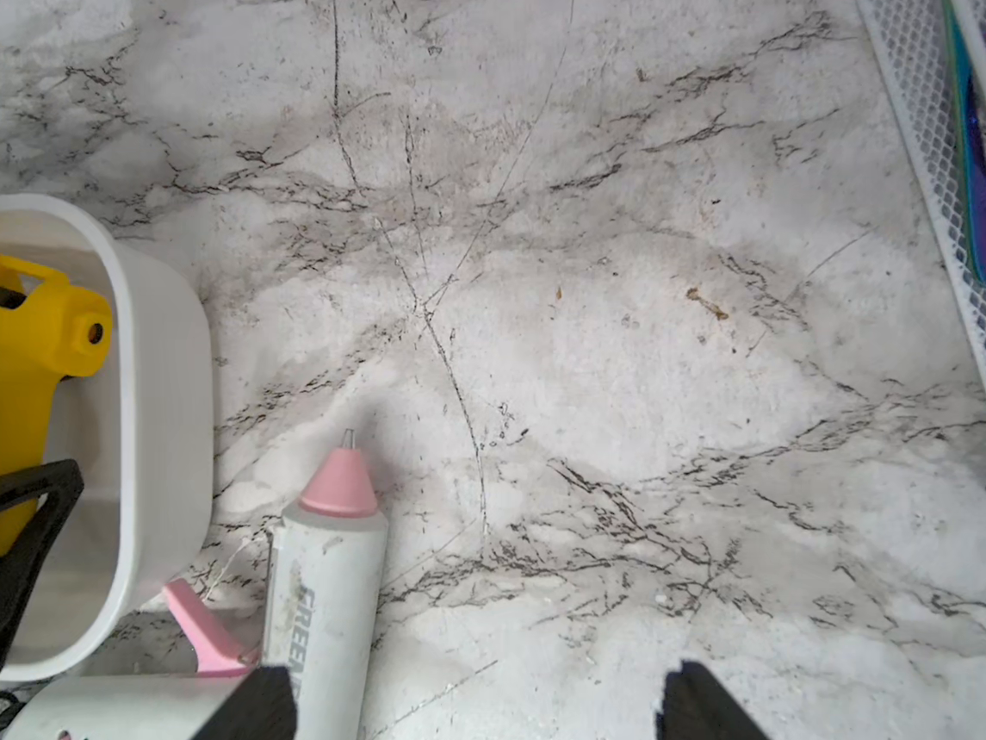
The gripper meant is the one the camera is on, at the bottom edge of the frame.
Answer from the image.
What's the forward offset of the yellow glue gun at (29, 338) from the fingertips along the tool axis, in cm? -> 15.4
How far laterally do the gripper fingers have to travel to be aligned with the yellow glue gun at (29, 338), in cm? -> left 18.5
